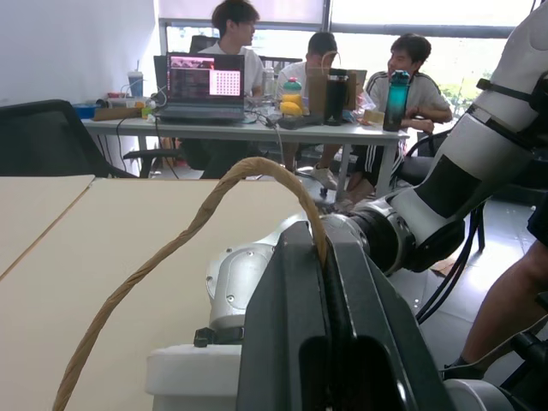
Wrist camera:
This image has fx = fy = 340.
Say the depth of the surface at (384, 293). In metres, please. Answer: 0.066 metres
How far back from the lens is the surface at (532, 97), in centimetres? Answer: 25.3 centimetres
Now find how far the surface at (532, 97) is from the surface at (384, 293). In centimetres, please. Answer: 27.4 centimetres
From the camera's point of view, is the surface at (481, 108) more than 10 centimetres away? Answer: yes
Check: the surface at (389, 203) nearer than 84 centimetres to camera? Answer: yes
